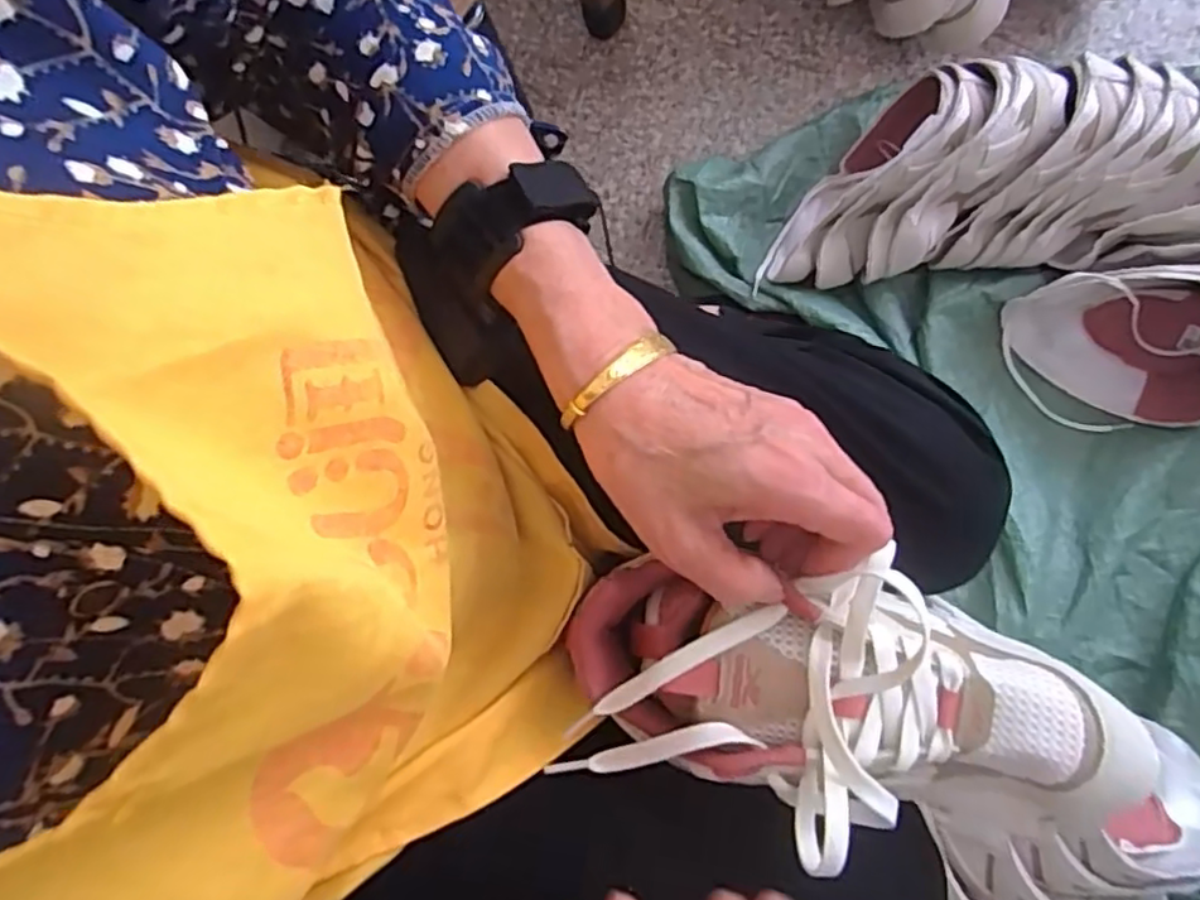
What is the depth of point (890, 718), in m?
0.295
